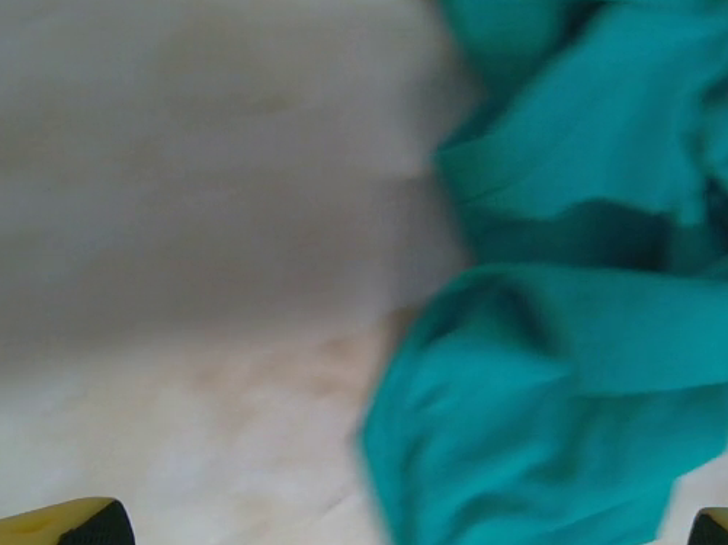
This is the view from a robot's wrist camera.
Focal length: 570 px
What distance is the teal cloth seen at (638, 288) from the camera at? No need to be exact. 146 mm
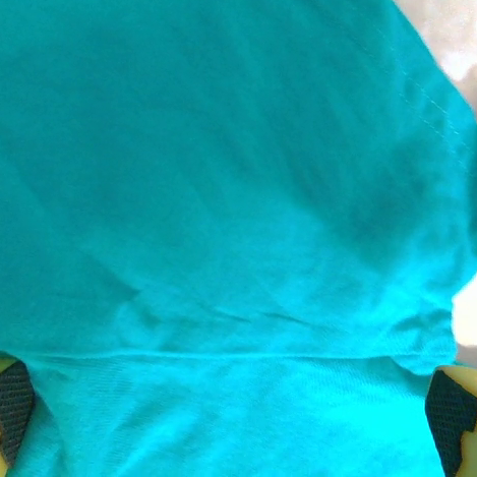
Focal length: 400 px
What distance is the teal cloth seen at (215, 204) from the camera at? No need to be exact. 107 mm
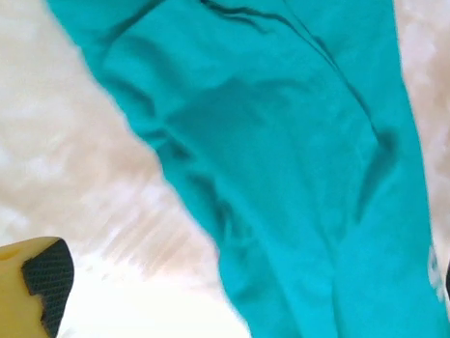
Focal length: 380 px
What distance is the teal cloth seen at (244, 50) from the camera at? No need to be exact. 198 mm
